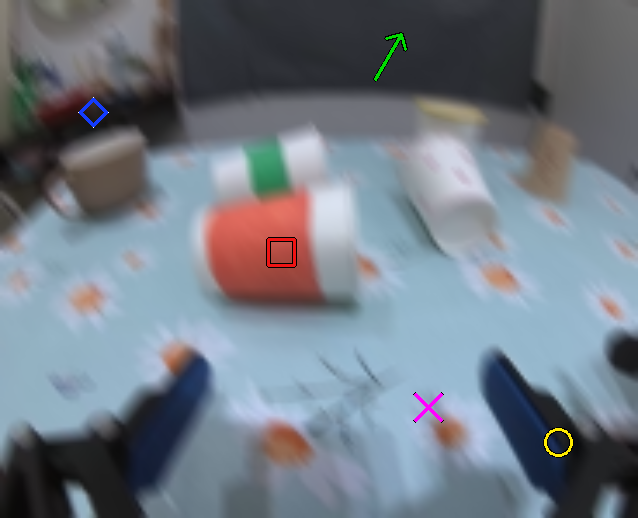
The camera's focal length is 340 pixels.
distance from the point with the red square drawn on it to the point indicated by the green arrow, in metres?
0.953

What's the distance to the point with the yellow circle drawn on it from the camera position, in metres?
0.056

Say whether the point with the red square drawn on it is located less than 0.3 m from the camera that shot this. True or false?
True

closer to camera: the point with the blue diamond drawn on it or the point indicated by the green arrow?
point with the blue diamond drawn on it

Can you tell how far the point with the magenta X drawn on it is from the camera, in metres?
0.144

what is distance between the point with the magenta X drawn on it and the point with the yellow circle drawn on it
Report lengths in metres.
0.092

